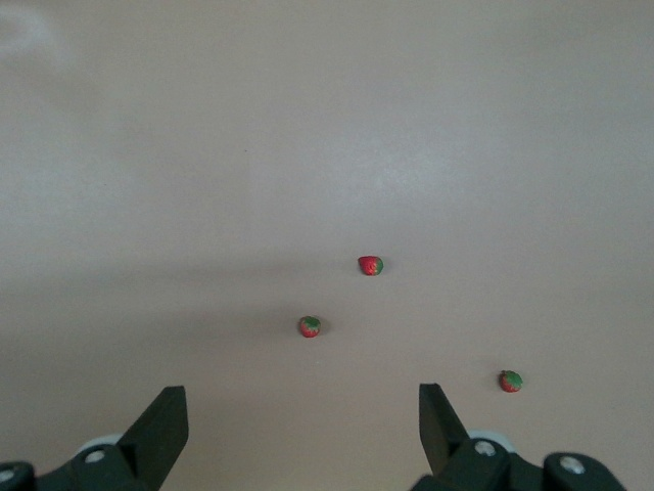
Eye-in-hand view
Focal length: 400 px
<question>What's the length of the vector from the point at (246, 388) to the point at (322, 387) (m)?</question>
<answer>The Euclidean distance from the point at (246, 388) to the point at (322, 387) measures 0.126 m.</answer>
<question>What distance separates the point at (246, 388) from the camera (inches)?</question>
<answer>Along the camera's viewing axis, the point at (246, 388) is 25.8 in out.</answer>
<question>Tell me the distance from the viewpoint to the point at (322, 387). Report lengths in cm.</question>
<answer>The distance from the camera to the point at (322, 387) is 65.7 cm.</answer>
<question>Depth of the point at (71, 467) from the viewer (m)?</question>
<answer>The z-distance from the camera to the point at (71, 467) is 0.100 m.</answer>
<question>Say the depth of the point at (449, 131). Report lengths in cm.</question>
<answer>From the viewpoint of this photo, the point at (449, 131) is 60.8 cm away.</answer>
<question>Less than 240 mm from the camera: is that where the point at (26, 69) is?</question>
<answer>Nope.</answer>
